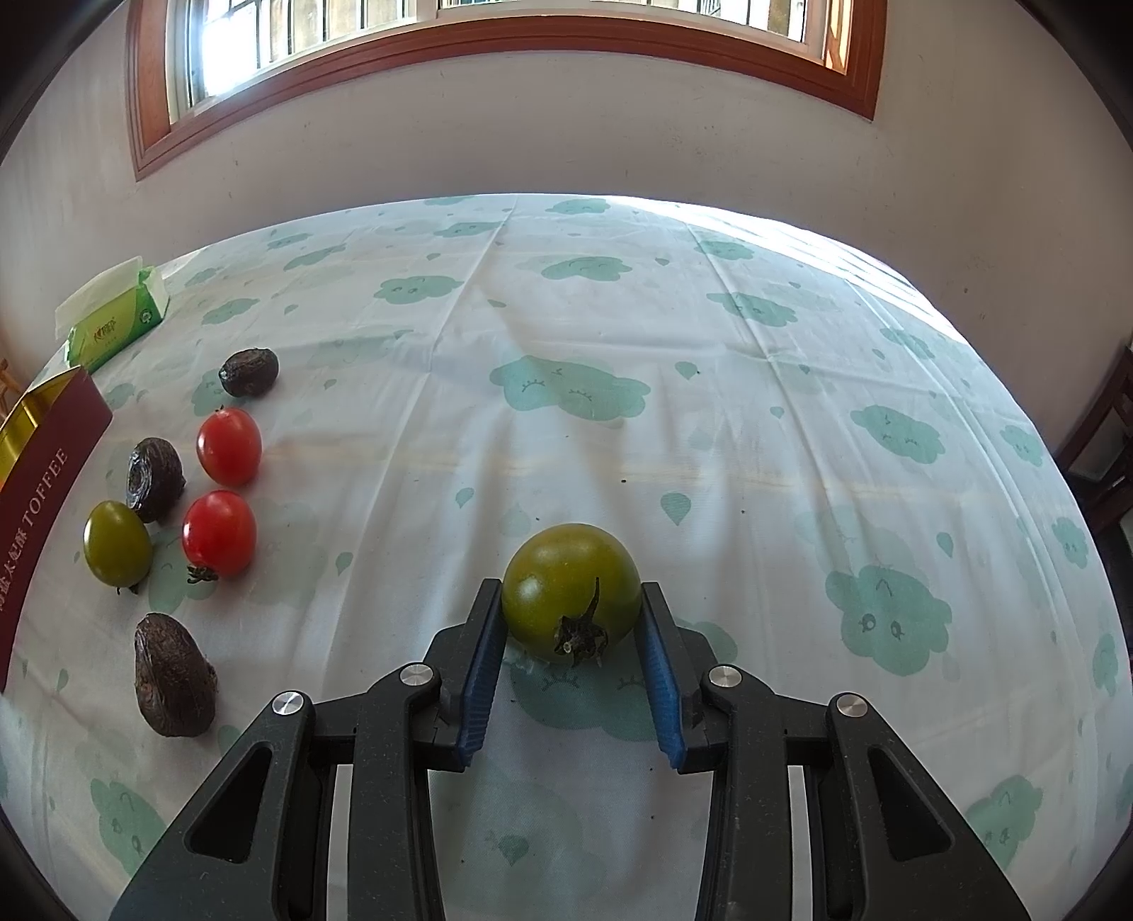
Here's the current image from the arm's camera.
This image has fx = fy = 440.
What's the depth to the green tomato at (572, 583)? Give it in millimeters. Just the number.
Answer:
99
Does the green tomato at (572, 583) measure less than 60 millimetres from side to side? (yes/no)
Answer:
yes
